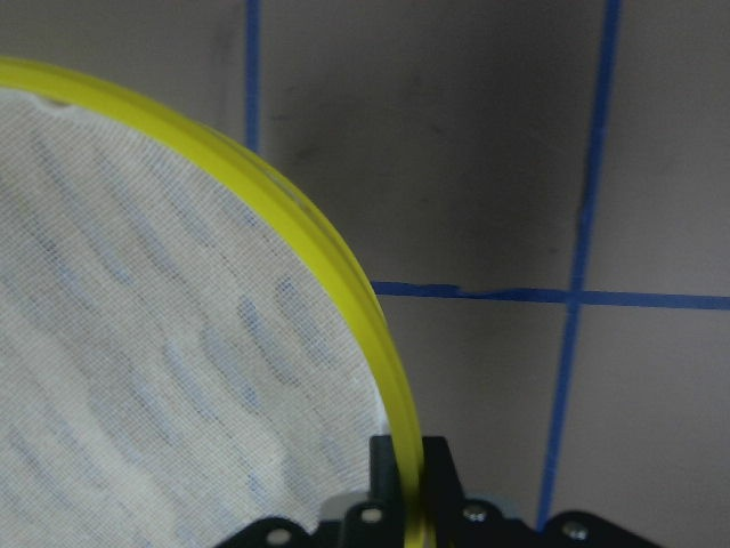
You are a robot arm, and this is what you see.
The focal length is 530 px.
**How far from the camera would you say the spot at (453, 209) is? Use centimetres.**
37.0 centimetres from the camera.

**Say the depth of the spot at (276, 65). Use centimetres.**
Somewhere near 35.8 centimetres.

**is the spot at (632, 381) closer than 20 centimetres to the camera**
no

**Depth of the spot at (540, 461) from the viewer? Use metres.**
Somewhere near 0.407 metres.

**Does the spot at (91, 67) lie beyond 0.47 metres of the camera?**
no

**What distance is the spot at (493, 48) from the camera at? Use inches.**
Somewhere near 13.6 inches.

